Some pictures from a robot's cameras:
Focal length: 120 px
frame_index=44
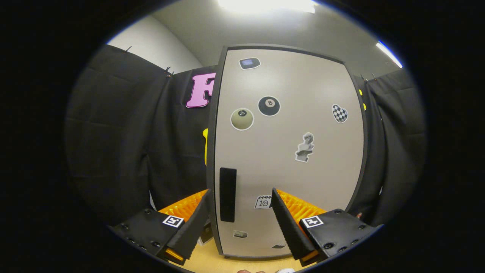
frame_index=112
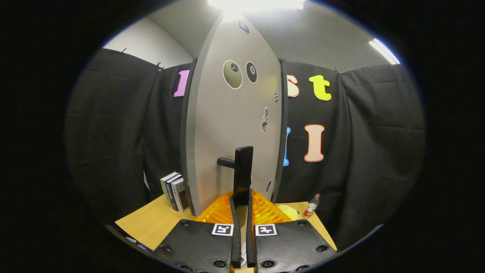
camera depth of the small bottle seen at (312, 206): 51.6 centimeters
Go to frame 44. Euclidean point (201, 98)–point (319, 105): 77.3 centimeters
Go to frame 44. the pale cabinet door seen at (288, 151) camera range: 22.9 centimeters
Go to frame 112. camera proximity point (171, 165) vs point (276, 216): point (276, 216)
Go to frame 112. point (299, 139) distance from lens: 79.2 centimeters
